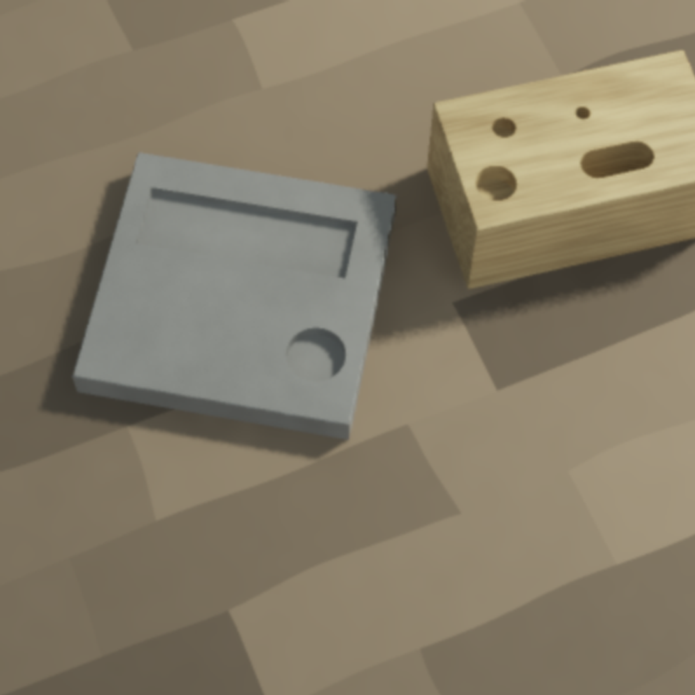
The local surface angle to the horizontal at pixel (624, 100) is 0°.
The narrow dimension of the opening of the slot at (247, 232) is 3.0cm.
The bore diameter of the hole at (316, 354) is 2.6cm.
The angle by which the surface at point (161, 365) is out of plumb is 90°.
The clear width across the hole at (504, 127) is 1.1cm.
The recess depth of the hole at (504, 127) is 0.7cm.
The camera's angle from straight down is 27°.
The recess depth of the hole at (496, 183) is 1.0cm.
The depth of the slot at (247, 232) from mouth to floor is 0.5cm.
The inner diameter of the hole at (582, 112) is 0.7cm.
